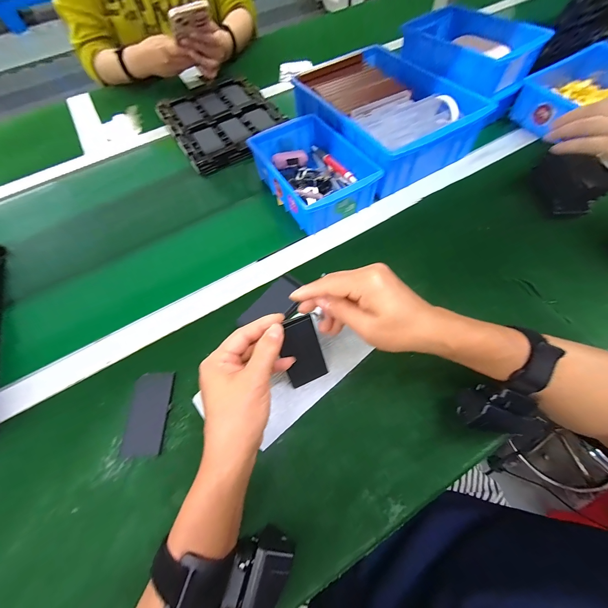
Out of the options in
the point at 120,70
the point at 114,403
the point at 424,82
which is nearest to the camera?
the point at 114,403

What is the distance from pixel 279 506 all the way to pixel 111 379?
0.243 meters

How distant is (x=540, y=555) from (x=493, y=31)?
71.3 centimetres

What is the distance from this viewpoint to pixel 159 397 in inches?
12.07

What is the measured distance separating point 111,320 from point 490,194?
2.126 ft

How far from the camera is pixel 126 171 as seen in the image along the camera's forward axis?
0.518 m

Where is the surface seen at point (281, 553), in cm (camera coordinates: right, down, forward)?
(-1.7, 19.0, 20.5)

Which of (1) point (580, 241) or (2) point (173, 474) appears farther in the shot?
(1) point (580, 241)

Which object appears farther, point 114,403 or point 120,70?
point 120,70

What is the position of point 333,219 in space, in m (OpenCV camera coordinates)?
(0.044, -0.129, 0.409)

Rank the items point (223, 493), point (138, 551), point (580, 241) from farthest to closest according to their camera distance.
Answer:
point (580, 241) > point (138, 551) > point (223, 493)

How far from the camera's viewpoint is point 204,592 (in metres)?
0.183

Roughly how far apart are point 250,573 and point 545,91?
746 millimetres

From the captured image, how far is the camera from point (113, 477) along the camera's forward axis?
0.912ft

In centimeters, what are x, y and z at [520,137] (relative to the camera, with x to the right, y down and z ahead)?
(38.7, -29.8, 48.0)

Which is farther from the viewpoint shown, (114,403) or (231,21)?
(231,21)

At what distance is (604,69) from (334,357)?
2.409 feet

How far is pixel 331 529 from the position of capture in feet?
0.797

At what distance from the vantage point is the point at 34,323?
1.314 ft

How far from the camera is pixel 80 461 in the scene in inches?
11.42

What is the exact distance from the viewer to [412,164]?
0.409 meters

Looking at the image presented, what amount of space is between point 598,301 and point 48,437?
66.8 centimetres

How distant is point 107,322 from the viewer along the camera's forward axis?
1.534 ft
